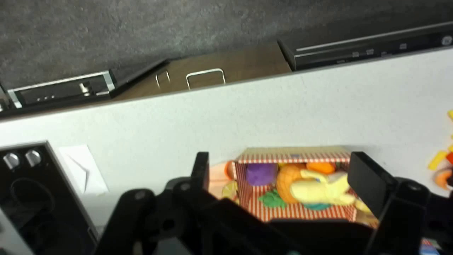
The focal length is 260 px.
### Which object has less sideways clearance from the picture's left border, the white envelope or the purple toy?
the white envelope

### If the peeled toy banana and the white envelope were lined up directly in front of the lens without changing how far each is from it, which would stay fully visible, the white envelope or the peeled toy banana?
the peeled toy banana

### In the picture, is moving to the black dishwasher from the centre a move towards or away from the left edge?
away from

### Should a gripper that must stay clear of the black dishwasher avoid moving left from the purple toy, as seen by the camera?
no

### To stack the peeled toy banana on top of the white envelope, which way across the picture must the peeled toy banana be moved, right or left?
left

